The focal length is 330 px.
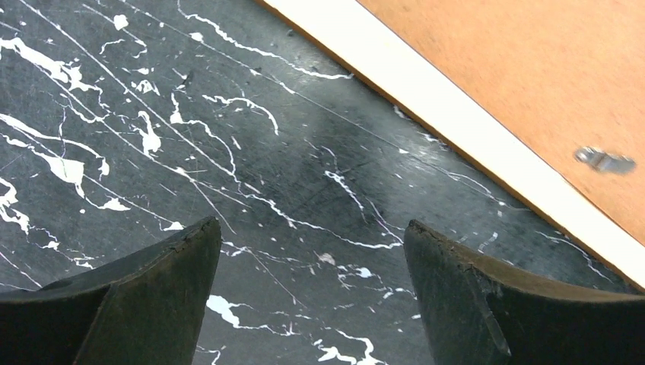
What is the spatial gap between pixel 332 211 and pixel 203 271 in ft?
0.232

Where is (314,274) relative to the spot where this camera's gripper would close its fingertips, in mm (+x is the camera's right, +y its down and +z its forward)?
(1, 31, 31)

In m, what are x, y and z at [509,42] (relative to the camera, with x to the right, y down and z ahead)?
(0.084, -0.063, 0.142)

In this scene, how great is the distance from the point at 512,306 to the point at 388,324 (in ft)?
0.431

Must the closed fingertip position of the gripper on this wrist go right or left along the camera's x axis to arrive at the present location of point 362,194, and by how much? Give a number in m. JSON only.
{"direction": "right", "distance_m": 0.026}

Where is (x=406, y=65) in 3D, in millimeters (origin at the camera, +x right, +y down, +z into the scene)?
(40, -53, 146)

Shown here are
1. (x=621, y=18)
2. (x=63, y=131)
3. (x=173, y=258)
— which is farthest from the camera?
(x=63, y=131)

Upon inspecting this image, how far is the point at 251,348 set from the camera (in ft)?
0.637

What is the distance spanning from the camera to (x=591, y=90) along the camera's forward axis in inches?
5.72

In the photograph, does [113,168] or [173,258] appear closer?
[173,258]

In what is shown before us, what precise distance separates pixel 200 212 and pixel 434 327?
4.86 inches

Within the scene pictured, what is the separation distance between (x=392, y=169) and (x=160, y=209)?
0.401 ft

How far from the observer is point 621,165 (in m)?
0.153

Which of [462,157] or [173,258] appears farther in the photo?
[462,157]

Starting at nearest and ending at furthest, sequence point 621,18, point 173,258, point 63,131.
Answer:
1. point 173,258
2. point 621,18
3. point 63,131

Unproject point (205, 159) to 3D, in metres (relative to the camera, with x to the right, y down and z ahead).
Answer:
(-0.056, -0.013, 0.166)

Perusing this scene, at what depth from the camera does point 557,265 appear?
177 millimetres

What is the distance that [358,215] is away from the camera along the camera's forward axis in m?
0.172

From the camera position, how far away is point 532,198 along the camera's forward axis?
160 millimetres

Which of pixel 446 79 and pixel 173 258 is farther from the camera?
pixel 446 79

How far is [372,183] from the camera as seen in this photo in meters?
0.167

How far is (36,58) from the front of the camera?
0.155 m

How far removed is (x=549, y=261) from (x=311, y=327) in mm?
136

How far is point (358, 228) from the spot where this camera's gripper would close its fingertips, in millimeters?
35

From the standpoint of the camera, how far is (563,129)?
0.495 ft

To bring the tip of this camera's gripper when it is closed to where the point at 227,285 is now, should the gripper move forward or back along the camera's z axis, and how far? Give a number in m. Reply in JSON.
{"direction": "forward", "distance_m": 0.034}

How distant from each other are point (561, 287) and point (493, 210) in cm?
10.3
